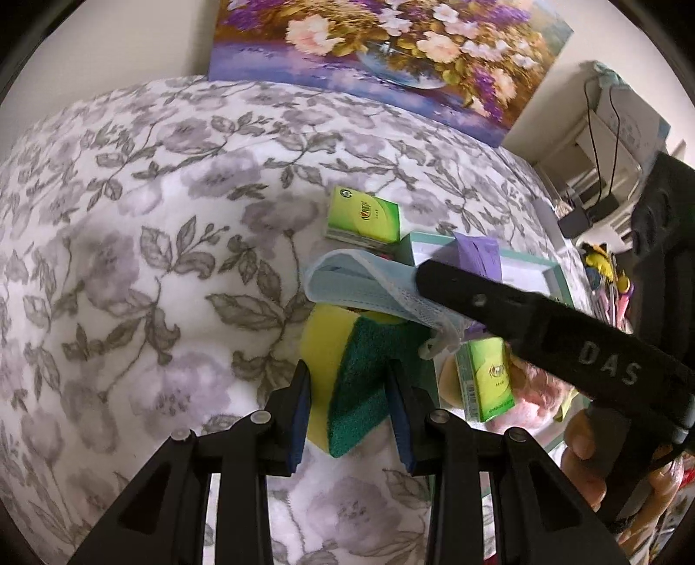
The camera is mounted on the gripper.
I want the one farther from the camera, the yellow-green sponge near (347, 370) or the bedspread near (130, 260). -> The bedspread, I'd say.
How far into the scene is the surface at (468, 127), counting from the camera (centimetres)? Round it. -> 42 centimetres, roughly.
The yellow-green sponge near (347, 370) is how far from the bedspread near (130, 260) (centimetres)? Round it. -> Somewhere around 19 centimetres.
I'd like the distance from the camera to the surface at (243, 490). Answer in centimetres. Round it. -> I'd estimate 5 centimetres.
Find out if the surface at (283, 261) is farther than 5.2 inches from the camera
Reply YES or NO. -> YES
